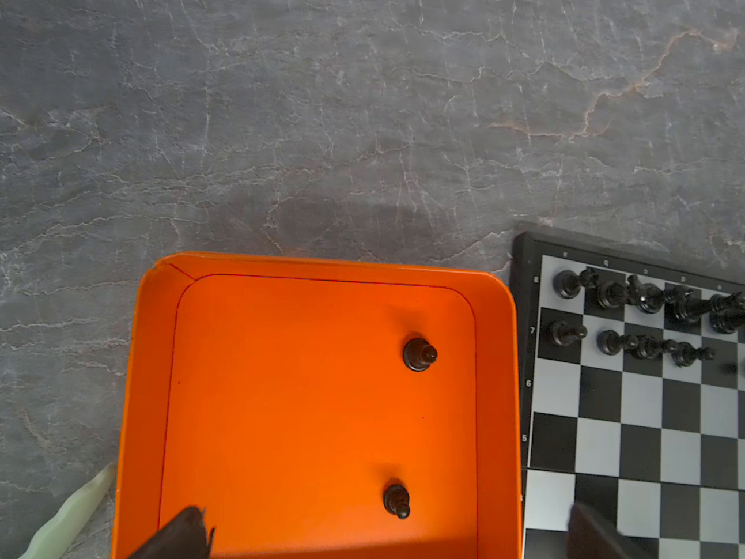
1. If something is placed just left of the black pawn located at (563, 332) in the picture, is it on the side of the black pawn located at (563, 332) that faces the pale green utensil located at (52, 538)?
Yes.
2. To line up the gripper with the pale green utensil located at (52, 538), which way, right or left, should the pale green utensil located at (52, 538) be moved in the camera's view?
Right.
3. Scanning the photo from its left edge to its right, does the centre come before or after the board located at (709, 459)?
Before.
